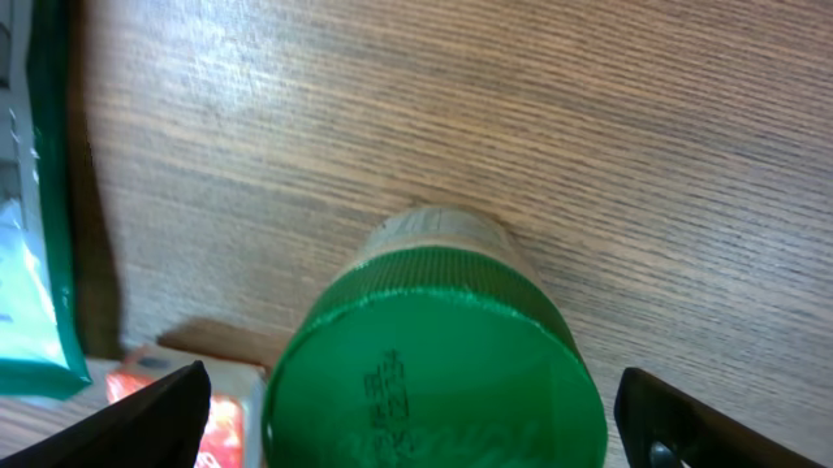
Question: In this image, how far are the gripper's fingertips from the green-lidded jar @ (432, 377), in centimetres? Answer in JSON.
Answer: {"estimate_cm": 2.4}

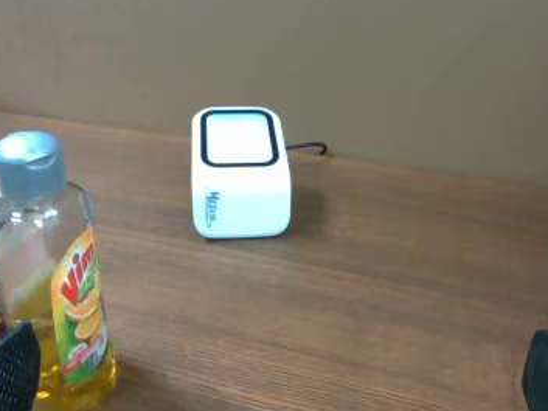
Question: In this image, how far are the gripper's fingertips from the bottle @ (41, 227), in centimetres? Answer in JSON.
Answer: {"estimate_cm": 18.9}

